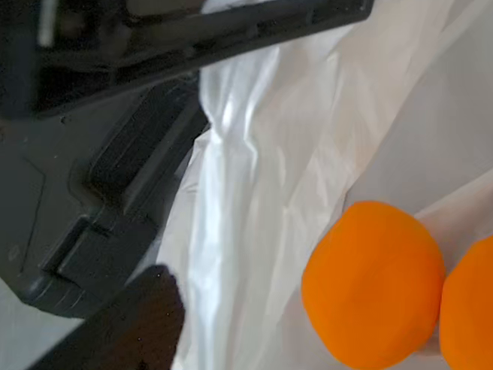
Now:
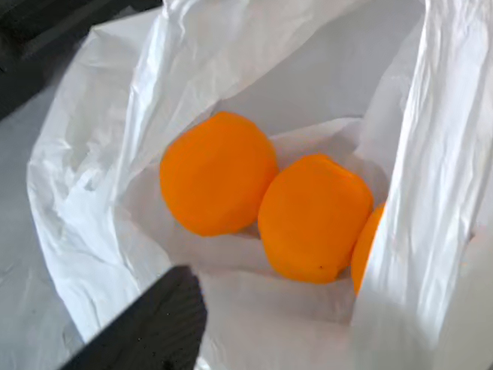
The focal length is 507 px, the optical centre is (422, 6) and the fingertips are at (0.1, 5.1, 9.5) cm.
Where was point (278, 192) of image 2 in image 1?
[454, 295]
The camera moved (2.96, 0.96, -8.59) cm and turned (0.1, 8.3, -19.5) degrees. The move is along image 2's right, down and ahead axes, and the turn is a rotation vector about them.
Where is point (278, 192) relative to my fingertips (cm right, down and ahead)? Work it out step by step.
Match in image 1: (454, 295)
Lens distortion: small
With the camera's turn undone = (454, 295) rotated by (-0.1, -8.3, 19.5) degrees = (282, 282)
Parallax in y = 282 − 192 = 90 px
Pixels from centre = 282 − 6 = 276 px
Depth = (focal length × move down − pixels from centre × move ahead) ÷ parallax = (507 × 0.96 − 276 × (-8.59)) ÷ 90 = (486.72 − (-2370.84)) ÷ 90 = 2857.56 ÷ 90 = 31.8 cm
Right of the camera ≈ -9.1 cm
Down from the camera ≈ 10.9 cm
From the fingertips = (right, down, depth) − fingertips = (-9.1, 10.9, 31.8) − (0.1, 5.1, 9.5) = (-9.2, 5.8, 22.3) cm
If I closed now, would that point be between the fingertips? no
